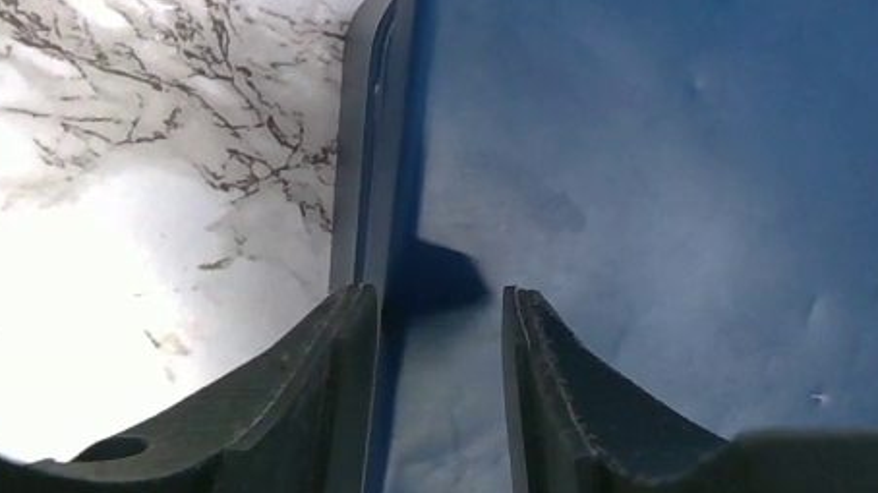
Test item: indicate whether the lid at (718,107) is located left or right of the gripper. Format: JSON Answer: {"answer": "right"}
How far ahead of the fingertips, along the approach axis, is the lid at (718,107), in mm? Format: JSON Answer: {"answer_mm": 39}
